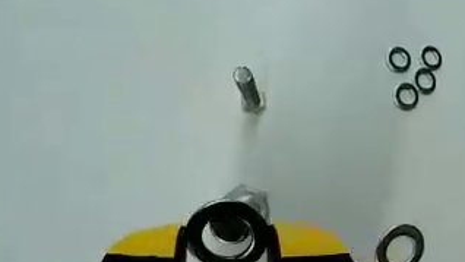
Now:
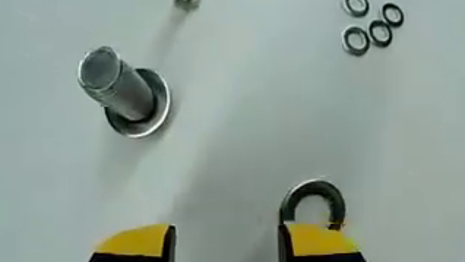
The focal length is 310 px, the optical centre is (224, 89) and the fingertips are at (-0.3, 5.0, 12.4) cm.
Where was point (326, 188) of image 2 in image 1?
[407, 229]
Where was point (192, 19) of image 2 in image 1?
[264, 120]
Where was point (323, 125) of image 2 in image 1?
[395, 180]
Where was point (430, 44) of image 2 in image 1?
out of view
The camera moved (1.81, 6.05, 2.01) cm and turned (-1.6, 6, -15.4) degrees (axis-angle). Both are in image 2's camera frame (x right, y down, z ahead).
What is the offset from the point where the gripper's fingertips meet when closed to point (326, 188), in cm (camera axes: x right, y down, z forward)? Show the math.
Same point in image 1: (407, 229)
Lens distortion: too large to triangulate
Depth by eye: about 15.6 cm
Right of the camera: about 5.5 cm
Down from the camera: about 5.4 cm
Offset = (right, down, depth) - fingertips = (5.5, 5.4, 15.6) - (-0.3, 5.0, 12.4) = (5.8, 0.4, 3.2) cm
Between the fingers? no
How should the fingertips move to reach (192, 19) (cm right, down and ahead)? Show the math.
Same point in image 1: (264, 120)
Lens distortion: small
Corrected for the turn = (264, 120) rotated by (1.6, -6, 15.4) degrees = (223, 116)
Parallax in y = 116 - 19 = 97 px
Pixels from centre = 116 - 89 = 27 px
Depth = (focal length * move down - pixels from centre * move ahead) / parallax = (310 * 6.05 - 27 * 2.01) / 97 = (1875.5 - 54.27) / 97 = 1821.23 / 97 = 18.8 cm
Right of the camera = (x - centre x) * depth / focal length = (192 - 224) * 18.8 / 310 = -1.9 cm
Down from the camera = (y - centre y) * depth / focal length = (19 - 89) * 18.8 / 310 = -4.2 cm
Offset = (right, down, depth) - fingertips = (-1.9, -4.2, 18.8) - (-0.3, 5.0, 12.4) = (-1.6, -9.2, 6.4) cm
Between the fingers? no
